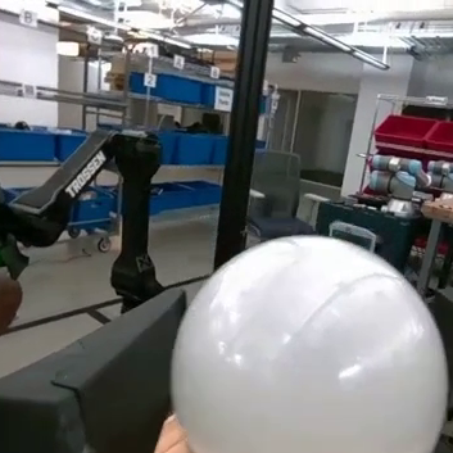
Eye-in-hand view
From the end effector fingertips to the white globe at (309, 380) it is 3.5 centimetres.
